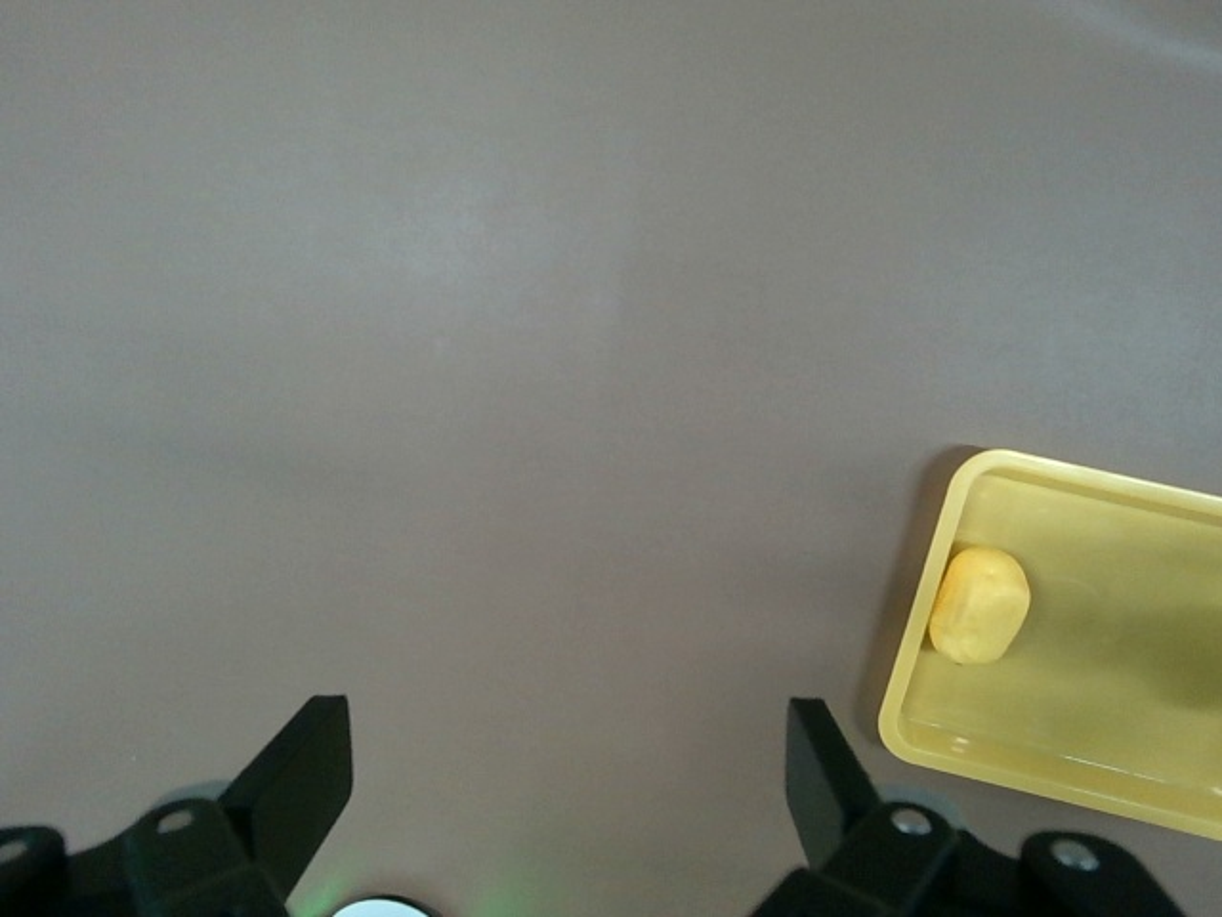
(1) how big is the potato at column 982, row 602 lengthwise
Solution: roughly 9.0 centimetres
